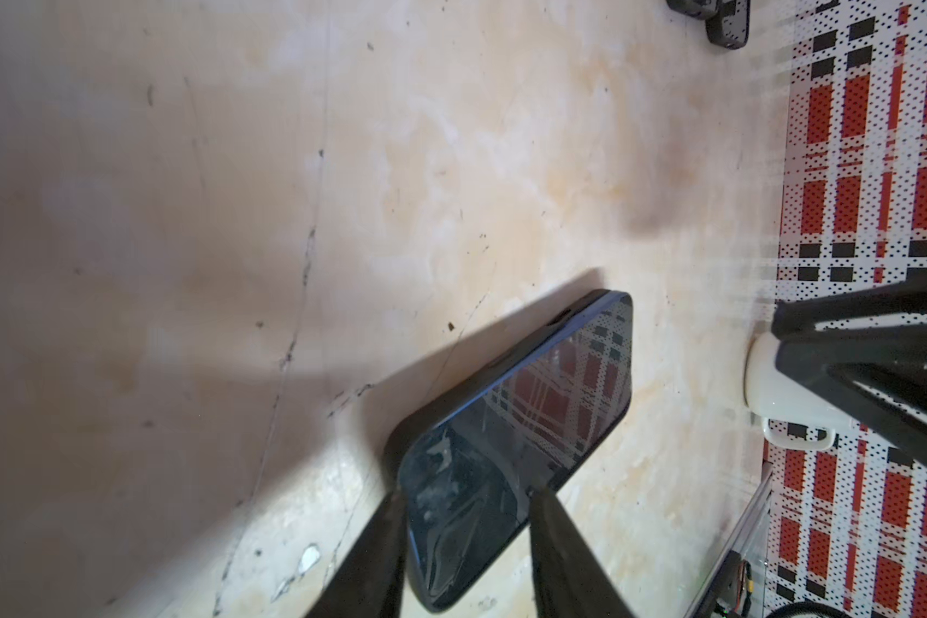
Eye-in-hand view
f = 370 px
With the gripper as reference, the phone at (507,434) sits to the right.
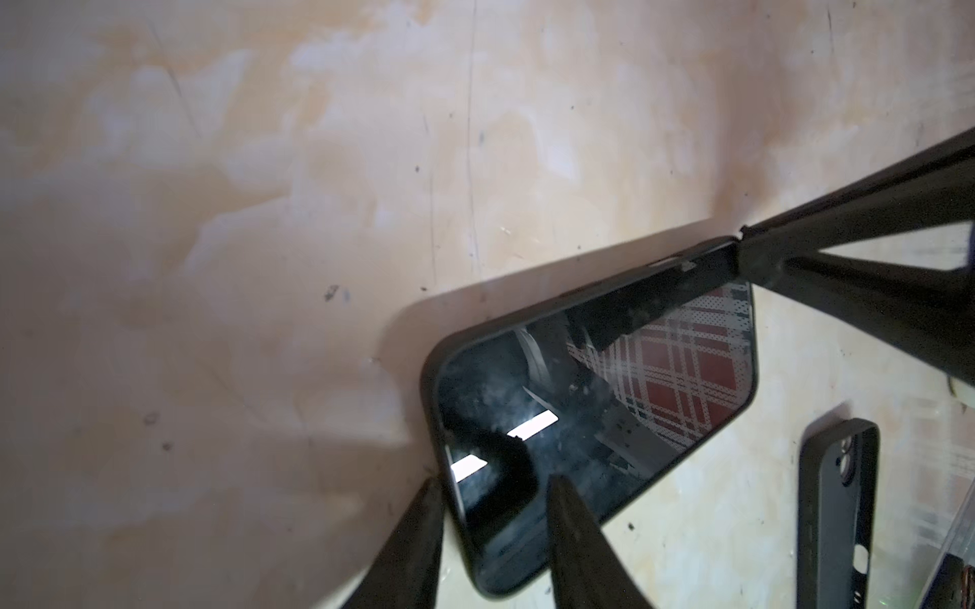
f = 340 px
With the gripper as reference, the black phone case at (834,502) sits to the right.
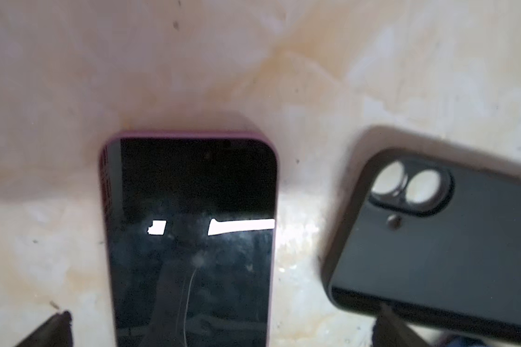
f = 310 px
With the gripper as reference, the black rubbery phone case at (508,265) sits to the right.
